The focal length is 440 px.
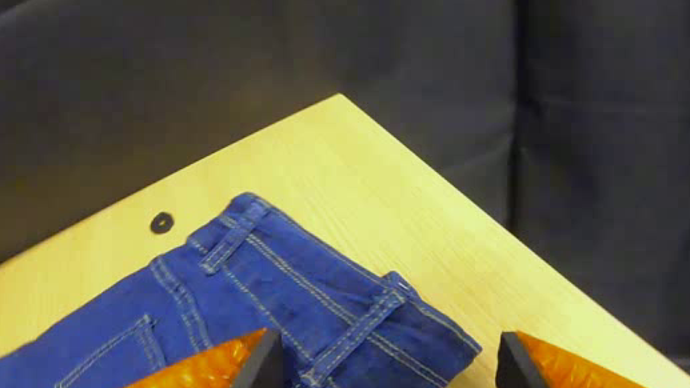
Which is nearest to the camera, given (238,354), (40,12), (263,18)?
(238,354)

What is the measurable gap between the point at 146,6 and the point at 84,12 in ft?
0.150

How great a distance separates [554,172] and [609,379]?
1.580 feet

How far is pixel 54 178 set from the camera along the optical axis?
315 mm

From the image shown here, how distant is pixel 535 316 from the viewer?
0.720ft

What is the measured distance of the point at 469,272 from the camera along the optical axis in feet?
0.826

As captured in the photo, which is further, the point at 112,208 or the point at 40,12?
the point at 112,208

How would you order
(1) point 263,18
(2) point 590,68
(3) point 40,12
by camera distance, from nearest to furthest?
(3) point 40,12 < (1) point 263,18 < (2) point 590,68

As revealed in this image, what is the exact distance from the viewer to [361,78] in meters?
0.403

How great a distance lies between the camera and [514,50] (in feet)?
1.478

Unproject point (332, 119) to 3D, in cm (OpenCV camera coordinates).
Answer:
(-1.2, -7.8, 38.9)

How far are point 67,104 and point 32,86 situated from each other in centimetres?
3.6

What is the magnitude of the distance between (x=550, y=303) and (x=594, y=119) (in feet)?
1.061

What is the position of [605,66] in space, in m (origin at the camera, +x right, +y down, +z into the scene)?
(0.286, -0.158, 0.388)

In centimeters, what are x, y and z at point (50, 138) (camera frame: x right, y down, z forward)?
(-24.2, -4.6, 28.5)

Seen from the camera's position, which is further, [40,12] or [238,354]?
[40,12]

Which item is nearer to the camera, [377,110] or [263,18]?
[263,18]

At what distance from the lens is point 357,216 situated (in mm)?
305

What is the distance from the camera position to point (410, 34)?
386mm

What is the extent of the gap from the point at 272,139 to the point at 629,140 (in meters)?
0.399

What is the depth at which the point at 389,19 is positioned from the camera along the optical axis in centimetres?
36.2

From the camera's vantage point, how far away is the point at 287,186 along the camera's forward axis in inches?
13.46

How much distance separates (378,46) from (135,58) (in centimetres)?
22.1
